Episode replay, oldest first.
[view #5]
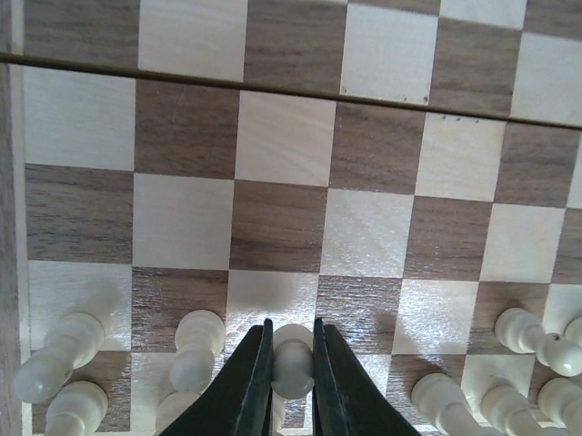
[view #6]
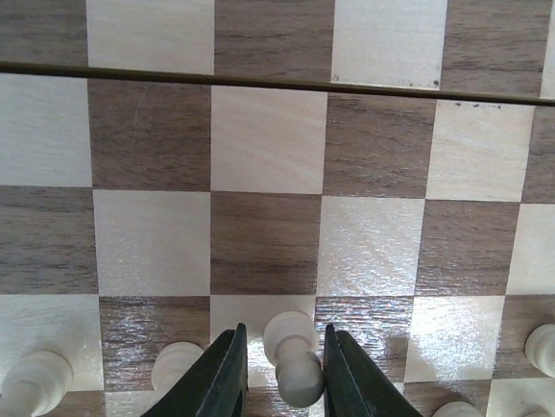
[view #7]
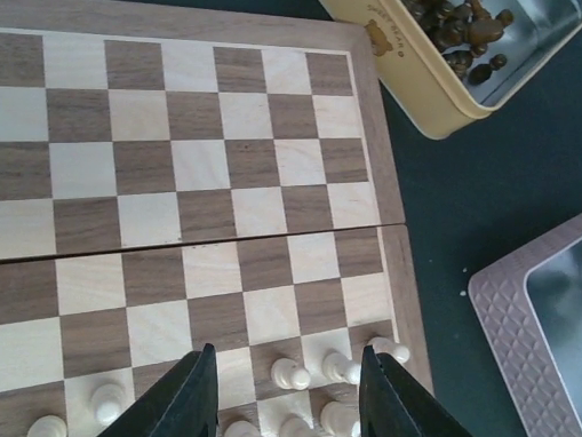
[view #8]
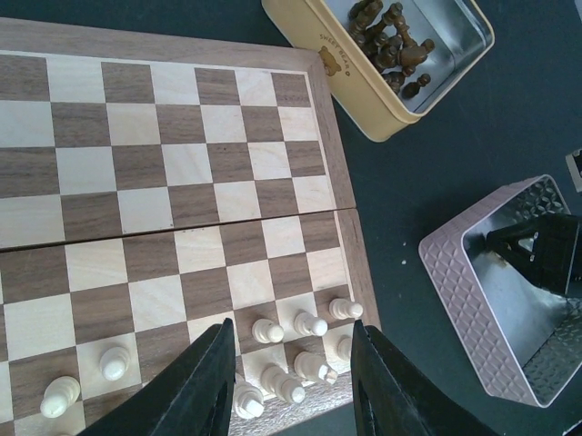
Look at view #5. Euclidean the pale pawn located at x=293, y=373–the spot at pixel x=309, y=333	1.7 cm
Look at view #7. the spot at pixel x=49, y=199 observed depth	22.1 cm
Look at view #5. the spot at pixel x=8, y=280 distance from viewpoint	10.9 cm
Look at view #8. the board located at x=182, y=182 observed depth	24.0 cm
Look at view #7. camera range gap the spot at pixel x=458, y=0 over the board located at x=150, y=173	13.8 cm
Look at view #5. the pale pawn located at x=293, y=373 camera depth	8.4 cm
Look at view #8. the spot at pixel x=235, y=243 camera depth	24.6 cm
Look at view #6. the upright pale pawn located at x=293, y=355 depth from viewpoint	8.8 cm
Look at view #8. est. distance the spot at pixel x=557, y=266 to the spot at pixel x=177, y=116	31.8 cm
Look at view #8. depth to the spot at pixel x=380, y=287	31.9 cm
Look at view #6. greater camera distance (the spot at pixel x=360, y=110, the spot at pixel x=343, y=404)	the spot at pixel x=360, y=110
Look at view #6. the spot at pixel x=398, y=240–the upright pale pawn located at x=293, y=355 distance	4.6 cm
